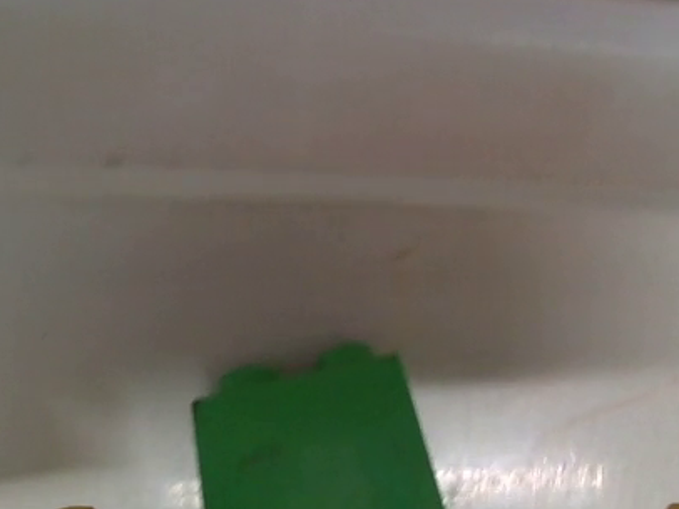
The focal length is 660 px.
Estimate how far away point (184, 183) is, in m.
0.10
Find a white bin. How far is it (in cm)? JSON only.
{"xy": [370, 79], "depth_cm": 9.9}
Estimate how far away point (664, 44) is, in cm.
10.5
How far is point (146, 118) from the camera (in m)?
0.10
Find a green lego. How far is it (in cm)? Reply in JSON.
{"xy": [320, 481], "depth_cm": 9.1}
